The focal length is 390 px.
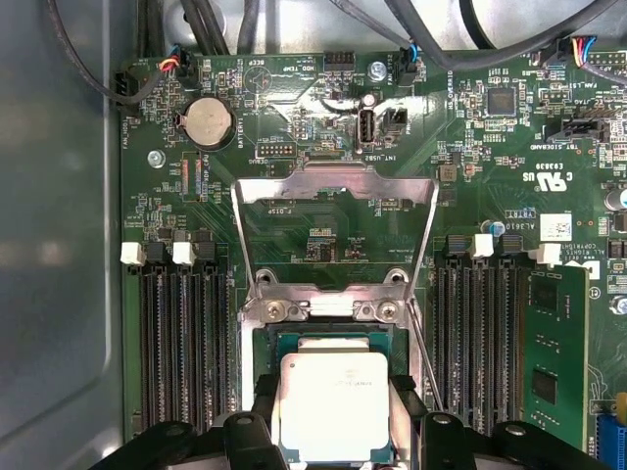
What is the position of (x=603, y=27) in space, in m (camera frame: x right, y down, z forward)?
(0.129, -0.093, 0.169)

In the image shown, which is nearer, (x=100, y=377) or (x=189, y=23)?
(x=100, y=377)

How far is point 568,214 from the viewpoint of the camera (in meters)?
0.16

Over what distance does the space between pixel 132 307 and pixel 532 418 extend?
0.17 m

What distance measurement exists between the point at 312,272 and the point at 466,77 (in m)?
0.10

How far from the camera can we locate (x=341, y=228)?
0.16 meters

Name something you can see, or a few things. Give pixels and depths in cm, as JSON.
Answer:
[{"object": "green module", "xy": [555, 343], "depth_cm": 13.8}, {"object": "cpu cover", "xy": [333, 179], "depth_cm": 16.2}]

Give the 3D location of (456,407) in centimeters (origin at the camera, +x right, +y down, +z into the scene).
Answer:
(6.1, 7.0, 16.1)

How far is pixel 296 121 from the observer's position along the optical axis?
0.539ft

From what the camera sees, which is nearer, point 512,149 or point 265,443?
point 265,443

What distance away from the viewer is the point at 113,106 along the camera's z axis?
162 mm

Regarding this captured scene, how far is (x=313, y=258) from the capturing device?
0.16m

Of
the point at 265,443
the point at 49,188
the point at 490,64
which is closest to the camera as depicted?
the point at 265,443

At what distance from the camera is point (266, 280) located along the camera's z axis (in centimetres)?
16.5

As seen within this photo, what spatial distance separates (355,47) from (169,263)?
0.13m

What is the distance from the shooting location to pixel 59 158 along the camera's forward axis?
133mm

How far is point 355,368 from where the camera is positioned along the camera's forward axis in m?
0.15
